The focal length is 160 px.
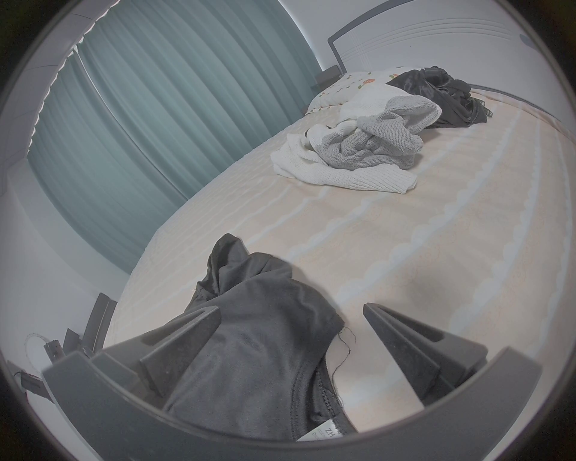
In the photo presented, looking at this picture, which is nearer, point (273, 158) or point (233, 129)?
point (273, 158)

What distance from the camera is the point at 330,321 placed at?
11.1 cm

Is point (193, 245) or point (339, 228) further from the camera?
point (193, 245)

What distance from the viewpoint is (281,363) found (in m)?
0.106

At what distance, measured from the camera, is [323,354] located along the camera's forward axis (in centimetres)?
10.0

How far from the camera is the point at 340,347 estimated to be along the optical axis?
0.103 meters

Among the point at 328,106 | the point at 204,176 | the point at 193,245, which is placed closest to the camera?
the point at 193,245

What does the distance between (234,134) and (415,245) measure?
1459 mm

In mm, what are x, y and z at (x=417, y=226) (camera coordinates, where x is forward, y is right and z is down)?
(130, 131, -4)

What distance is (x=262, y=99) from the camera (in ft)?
3.500

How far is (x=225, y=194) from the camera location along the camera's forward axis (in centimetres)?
55.2

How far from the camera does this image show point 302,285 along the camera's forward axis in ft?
0.425

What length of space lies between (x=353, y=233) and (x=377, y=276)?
5.8 centimetres

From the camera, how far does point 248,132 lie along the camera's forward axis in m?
1.194

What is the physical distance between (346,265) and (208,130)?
146.7 centimetres

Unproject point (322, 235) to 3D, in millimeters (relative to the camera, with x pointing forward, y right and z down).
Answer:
(189, 43, 6)

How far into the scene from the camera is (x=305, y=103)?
120.1cm

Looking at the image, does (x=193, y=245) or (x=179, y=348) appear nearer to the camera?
(x=179, y=348)

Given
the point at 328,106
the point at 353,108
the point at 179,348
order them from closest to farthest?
the point at 179,348 < the point at 353,108 < the point at 328,106

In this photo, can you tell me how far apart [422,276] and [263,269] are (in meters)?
0.158

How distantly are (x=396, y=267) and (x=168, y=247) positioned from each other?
0.741 metres

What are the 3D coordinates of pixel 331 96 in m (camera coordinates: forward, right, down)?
(0.635, 0.222, -0.687)

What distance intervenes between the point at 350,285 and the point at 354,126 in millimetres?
255
